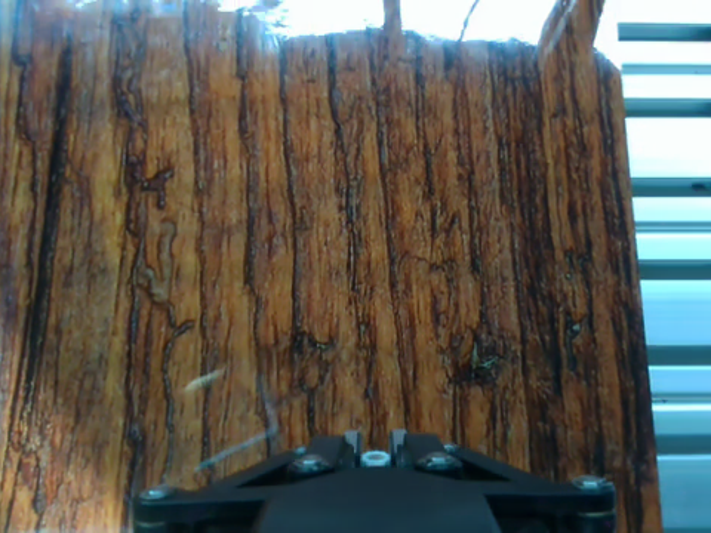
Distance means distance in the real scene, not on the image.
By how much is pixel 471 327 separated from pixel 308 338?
7.4 cm

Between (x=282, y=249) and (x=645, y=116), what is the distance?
0.185 meters

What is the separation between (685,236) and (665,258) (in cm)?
1.4

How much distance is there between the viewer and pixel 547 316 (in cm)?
30.2

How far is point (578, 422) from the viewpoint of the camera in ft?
0.967

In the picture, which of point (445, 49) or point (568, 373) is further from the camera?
point (445, 49)

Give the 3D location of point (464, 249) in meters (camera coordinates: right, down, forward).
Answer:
(0.050, -0.008, 0.308)

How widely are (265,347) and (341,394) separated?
40 mm

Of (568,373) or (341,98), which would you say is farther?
(341,98)

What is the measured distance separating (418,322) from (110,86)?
183 millimetres

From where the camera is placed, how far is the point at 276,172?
315 mm

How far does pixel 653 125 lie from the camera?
316mm

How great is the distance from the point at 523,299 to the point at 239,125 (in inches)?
6.15

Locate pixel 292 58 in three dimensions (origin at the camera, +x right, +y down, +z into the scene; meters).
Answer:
(-0.030, -0.100, 0.323)

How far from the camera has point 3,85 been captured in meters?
0.324

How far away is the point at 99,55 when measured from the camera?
1.068 ft

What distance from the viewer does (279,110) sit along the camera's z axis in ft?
1.049

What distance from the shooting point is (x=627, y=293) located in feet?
0.994

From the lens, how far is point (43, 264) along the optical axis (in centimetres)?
31.1

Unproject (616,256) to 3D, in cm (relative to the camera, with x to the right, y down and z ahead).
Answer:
(12.1, -0.4, 30.6)
